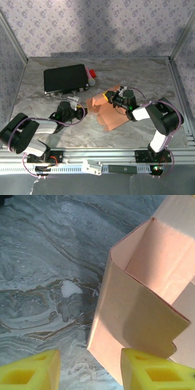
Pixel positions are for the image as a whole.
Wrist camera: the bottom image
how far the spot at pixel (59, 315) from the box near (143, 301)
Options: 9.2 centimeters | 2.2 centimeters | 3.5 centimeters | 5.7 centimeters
9.2 centimeters
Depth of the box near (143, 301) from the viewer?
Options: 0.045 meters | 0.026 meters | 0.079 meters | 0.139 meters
0.079 meters
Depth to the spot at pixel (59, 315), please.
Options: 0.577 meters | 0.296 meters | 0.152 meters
0.152 meters
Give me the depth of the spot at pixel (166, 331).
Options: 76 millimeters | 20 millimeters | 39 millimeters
76 millimeters
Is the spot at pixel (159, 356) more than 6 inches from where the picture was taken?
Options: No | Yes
No
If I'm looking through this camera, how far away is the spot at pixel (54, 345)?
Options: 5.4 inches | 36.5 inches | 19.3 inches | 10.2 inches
5.4 inches
